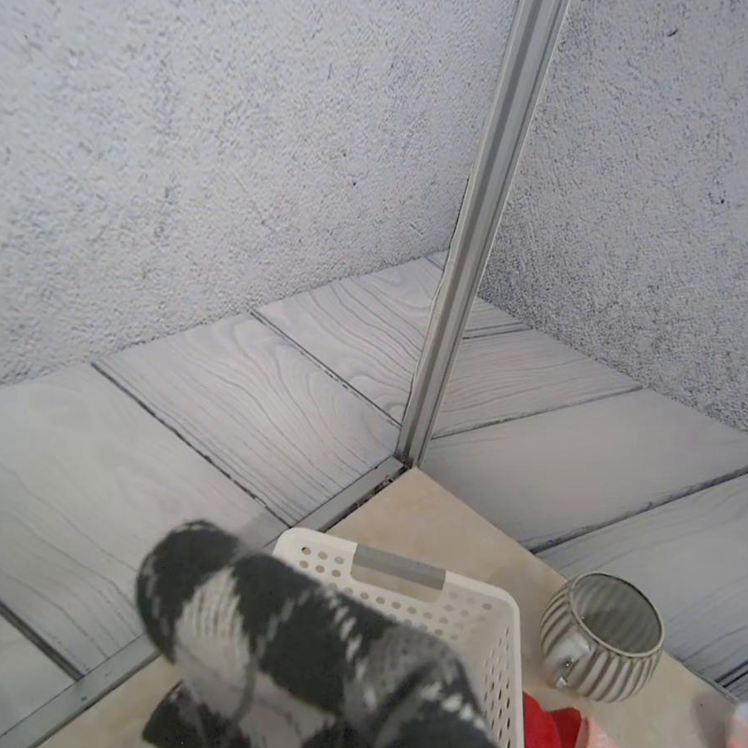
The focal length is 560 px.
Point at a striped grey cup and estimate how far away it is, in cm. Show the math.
Pixel: (587, 663)
Opposite edges: (580, 694), (622, 580)
Size in pixels = √((622 − 580)² + (694 − 580)²) = 121 px
True size ≈ 10.4 cm
Distance from the camera = focal length × true size ÷ size in pixels = 560 × 10.4 ÷ 121 = 48.1 cm
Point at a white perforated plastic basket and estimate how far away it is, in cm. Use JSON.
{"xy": [465, 611], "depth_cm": 47.6}
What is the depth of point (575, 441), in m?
0.59
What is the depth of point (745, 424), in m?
0.50
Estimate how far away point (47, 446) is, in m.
0.33
